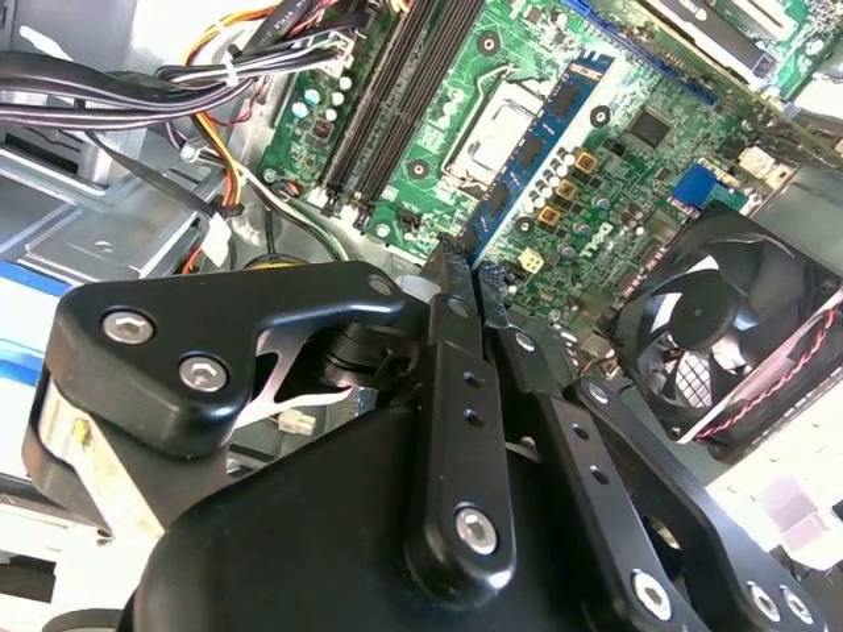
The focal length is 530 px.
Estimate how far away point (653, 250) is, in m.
0.333
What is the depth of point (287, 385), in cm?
10.9
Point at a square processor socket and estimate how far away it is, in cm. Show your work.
Pixel: (488, 145)
Endpoints: (464, 179), (523, 89)
Span in pixels = sqrt((523 - 464)^2 + (179 - 89)^2) = 108 px
Real span: about 5.7 cm
Distance = focal length * real span / span in pixels = 530 * 5.7 / 108 = 28.0 cm
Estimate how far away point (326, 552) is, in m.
0.061
